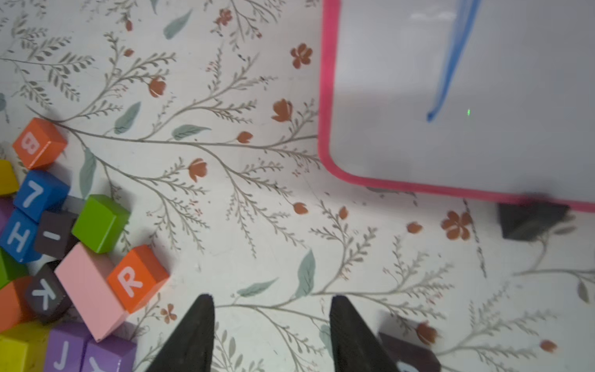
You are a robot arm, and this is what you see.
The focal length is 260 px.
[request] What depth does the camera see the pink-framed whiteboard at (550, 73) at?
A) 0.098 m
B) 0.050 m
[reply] A)
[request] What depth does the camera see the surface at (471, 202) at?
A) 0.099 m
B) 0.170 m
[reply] B)
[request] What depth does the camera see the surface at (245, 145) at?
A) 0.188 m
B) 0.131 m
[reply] A)
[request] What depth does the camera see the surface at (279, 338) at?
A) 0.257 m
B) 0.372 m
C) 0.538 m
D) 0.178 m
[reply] D)
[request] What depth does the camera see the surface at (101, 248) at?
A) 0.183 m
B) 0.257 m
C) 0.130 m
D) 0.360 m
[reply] A)
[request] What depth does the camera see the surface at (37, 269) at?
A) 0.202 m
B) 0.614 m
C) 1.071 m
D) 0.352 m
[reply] A)
